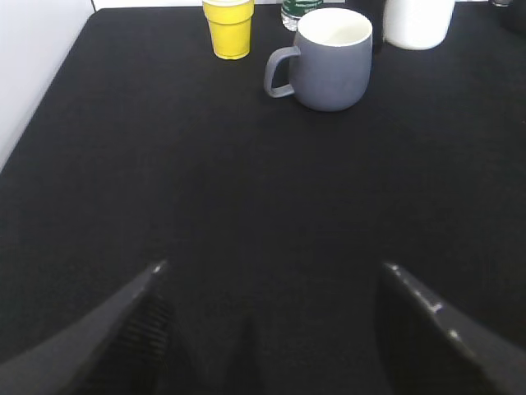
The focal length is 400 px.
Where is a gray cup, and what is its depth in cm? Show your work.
Pixel: (331, 53)
Edge pixels: (276, 50), (371, 66)
Size in the image = sqrt((371 - 276)**2 + (66 - 50)**2) = 96 px
True size ~ 10.0 cm
Depth = focal length * true size / size in the image = 400 * 10.0 / 96 = 41.7 cm
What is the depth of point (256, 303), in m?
0.296
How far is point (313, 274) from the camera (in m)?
0.311
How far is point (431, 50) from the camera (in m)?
0.530
